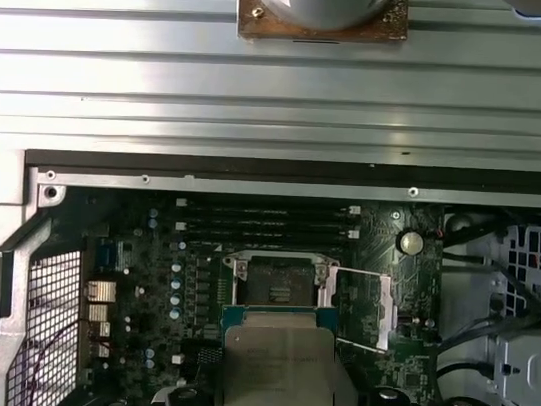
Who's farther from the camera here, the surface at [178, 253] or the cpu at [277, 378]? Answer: the surface at [178, 253]
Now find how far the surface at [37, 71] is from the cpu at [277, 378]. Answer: 372 mm
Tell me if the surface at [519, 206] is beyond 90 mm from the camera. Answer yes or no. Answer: yes
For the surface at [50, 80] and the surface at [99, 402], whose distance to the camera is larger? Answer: the surface at [50, 80]
